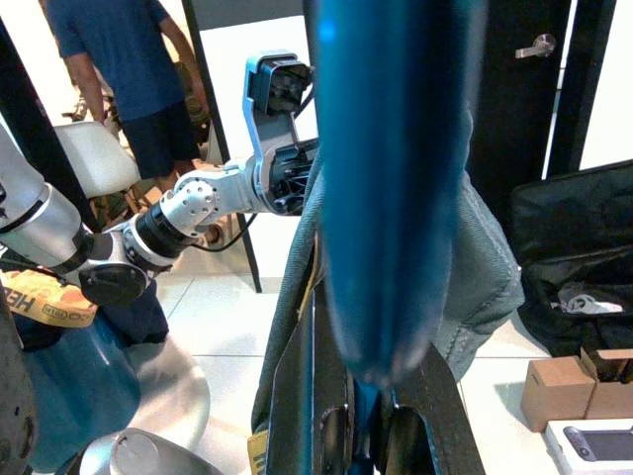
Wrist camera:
[INFO] pixel x=42, y=233 z-depth: 35.0 cm
[INFO] closest to lens, pixel x=269, y=155 or pixel x=108, y=277: pixel x=269, y=155
[INFO] farther of pixel x=352, y=388 and pixel x=195, y=400: pixel x=195, y=400
[INFO] range delta pixel x=553, y=385 minus pixel x=25, y=318: 32.8 cm
[INFO] pixel x=195, y=400 ↔ pixel x=25, y=318 distance: 32.7 cm
